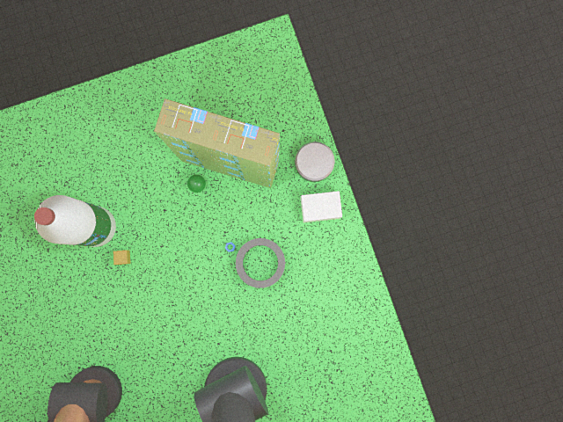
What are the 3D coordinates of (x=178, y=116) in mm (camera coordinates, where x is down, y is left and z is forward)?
(-160, 175, 1066)

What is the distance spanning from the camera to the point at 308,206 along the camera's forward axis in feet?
4.343

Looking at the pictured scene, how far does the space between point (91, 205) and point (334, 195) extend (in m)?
0.495

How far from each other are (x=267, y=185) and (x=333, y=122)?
100.7 centimetres

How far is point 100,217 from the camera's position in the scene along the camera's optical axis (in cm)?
125.6

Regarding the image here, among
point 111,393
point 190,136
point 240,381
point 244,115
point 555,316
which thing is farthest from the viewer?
point 555,316

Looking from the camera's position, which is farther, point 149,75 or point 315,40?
point 315,40

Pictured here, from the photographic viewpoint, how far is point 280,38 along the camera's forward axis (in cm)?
140.8

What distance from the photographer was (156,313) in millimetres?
1356

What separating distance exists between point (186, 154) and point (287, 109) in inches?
10.97

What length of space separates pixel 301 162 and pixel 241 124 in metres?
0.308

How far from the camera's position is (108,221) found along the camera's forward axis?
1.311 metres

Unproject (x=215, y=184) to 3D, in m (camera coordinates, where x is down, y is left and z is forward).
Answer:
(-0.059, 0.145, 1.380)

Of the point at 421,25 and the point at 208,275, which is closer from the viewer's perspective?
the point at 208,275

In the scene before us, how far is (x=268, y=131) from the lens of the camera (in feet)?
3.495

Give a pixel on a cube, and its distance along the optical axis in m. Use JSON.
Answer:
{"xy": [121, 257], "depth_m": 1.336}

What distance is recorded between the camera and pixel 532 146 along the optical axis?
7.482ft

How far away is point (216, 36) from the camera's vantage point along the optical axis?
230.2 cm
